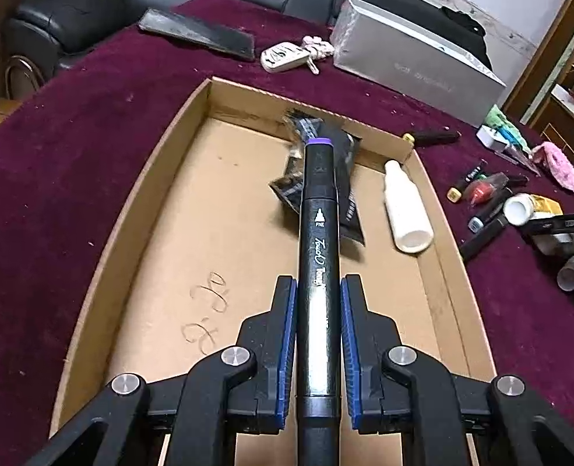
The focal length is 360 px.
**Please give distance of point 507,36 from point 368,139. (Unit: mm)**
I'd say 1830 millimeters.

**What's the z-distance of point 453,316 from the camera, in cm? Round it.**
Point 453,316 sits about 21 centimeters away.

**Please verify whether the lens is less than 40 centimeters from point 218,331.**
yes

